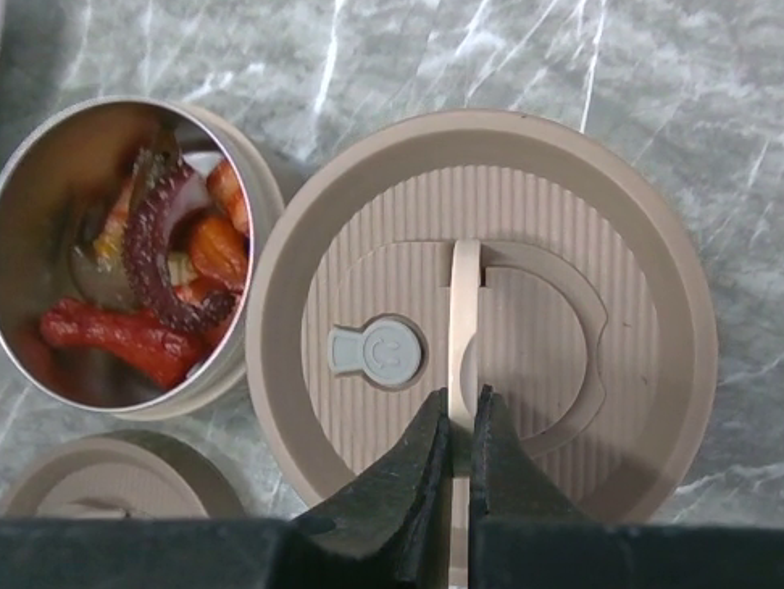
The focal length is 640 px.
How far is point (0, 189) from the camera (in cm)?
22.4
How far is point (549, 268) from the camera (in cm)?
15.4
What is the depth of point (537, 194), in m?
0.154
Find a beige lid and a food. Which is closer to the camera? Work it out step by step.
Beige lid: pixel (596, 338), depth ~ 15.4 cm
Food: pixel (158, 262), depth ~ 22.5 cm
Comparison: 15.4 < 22.5
Answer: beige lid
